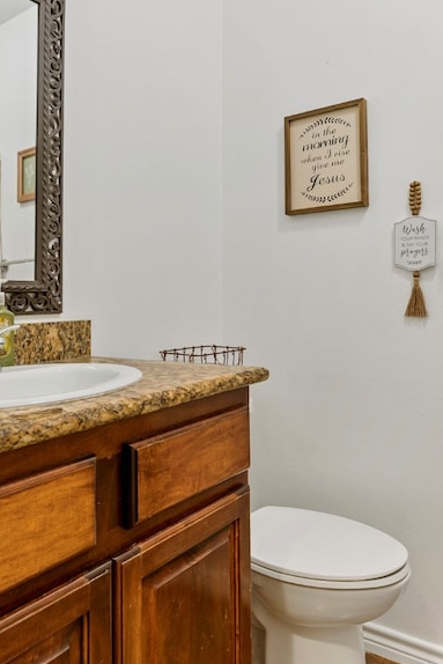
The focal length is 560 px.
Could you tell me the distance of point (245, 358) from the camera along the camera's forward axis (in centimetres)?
207

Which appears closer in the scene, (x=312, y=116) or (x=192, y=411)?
(x=192, y=411)

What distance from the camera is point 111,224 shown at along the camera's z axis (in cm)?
157

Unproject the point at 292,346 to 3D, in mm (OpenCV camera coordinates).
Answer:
(244, 43, 1949)

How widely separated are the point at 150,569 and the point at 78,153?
103 cm

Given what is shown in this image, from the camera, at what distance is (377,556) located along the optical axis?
4.79 ft

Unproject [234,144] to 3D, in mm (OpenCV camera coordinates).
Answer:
(48, -714, 2033)

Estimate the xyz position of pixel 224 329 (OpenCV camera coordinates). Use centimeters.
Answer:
(1, -2, 211)

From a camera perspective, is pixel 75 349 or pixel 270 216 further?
pixel 270 216

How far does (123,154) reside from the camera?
1600 millimetres

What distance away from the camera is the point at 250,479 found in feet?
6.92

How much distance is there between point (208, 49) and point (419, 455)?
157 centimetres

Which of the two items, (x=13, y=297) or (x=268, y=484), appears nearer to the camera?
(x=13, y=297)

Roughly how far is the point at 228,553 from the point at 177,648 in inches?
7.3

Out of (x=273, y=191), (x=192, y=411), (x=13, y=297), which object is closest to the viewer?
(x=192, y=411)

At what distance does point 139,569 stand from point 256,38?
1804 mm

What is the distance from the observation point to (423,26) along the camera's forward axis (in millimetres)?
1603

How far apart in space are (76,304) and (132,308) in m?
0.23

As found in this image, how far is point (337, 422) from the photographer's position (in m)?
1.87

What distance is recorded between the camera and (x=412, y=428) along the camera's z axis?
1.73 metres

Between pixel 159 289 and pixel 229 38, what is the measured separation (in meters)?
1.04

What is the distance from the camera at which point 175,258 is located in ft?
6.05

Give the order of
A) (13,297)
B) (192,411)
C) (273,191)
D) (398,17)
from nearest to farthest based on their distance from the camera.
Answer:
(192,411)
(13,297)
(398,17)
(273,191)
